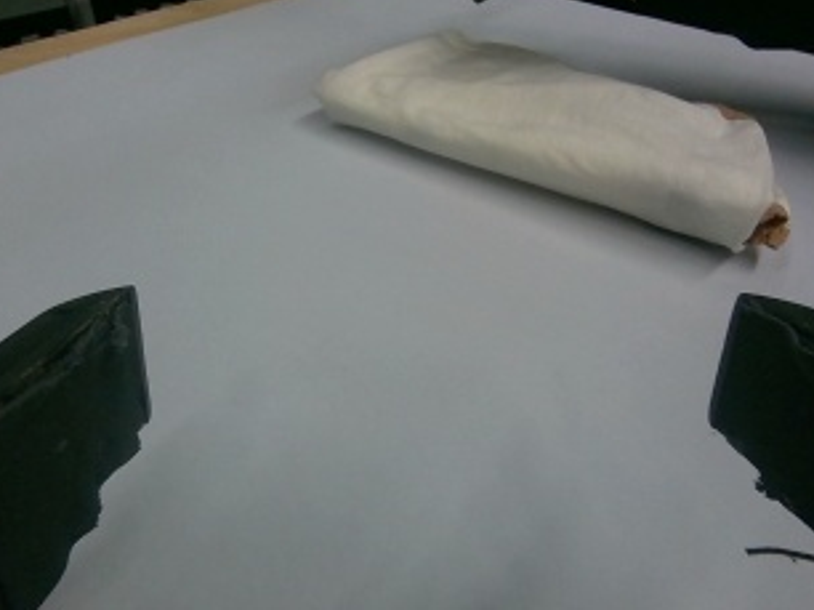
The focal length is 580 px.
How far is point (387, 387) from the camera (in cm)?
17.8
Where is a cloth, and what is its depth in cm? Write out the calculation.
Position in the image: (557, 137)
Edge pixels: (357, 60), (785, 198)
Size in pixels = sqrt((785 - 357)^2 + (198 - 60)^2) = 450 px
Physical size ≈ 21.6 cm
Depth = focal length * physical size / size in pixels = 580 * 21.6 / 450 = 27.8 cm
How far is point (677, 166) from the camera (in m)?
0.236
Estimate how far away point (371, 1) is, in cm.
49.7
